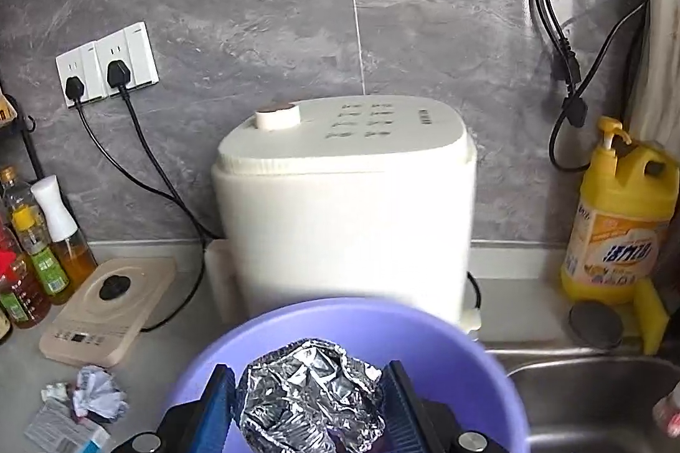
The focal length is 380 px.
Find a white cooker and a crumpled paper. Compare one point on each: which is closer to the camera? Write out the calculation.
White cooker: pixel (343, 206), depth ~ 23.5 cm
Crumpled paper: pixel (100, 393), depth ~ 34.3 cm
Depths: 23.5 < 34.3
Closer to the camera: white cooker
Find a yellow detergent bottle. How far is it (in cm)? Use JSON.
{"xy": [620, 219], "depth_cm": 32.7}
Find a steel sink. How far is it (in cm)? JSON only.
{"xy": [616, 424], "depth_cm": 38.1}
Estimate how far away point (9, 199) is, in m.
0.508
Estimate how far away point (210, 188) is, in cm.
52.0
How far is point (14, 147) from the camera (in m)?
0.521
